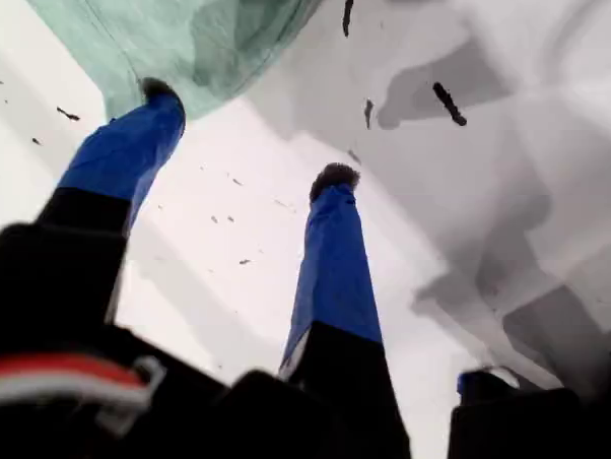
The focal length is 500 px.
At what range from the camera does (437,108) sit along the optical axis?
0.518 ft

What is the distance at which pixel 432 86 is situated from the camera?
154 mm

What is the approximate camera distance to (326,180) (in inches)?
7.86

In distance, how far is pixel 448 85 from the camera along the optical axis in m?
0.151

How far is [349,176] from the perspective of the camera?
0.631 feet
